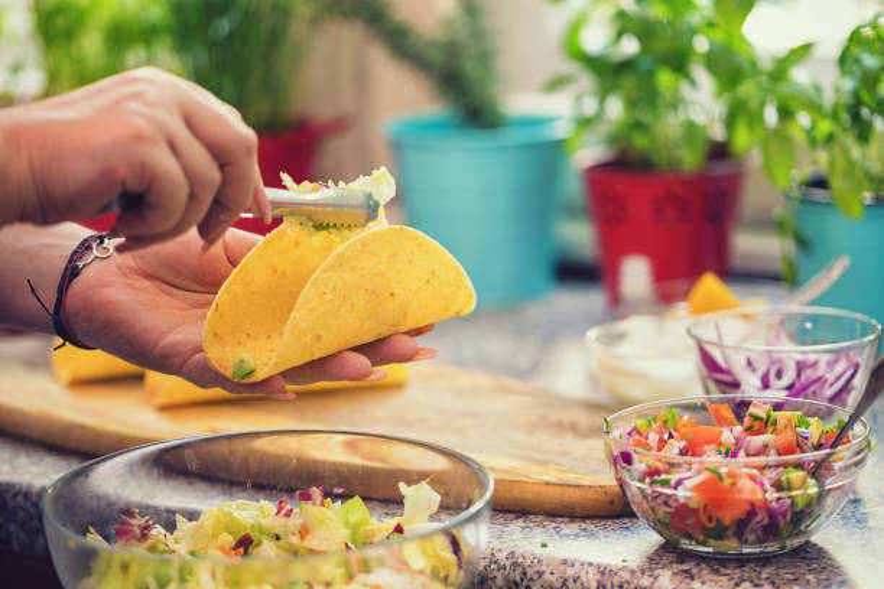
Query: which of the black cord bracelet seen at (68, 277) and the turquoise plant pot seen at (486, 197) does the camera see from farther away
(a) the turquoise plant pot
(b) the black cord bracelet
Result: (a) the turquoise plant pot
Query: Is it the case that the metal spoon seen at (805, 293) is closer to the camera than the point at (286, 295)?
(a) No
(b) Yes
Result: (a) No
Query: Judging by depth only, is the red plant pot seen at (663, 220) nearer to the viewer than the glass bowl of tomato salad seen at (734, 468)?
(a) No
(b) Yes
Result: (a) No
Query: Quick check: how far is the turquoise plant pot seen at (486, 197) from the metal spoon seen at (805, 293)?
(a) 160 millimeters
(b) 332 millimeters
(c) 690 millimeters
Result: (b) 332 millimeters
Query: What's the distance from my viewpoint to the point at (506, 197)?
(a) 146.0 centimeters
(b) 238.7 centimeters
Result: (a) 146.0 centimeters
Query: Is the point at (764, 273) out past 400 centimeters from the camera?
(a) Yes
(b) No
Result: (b) No
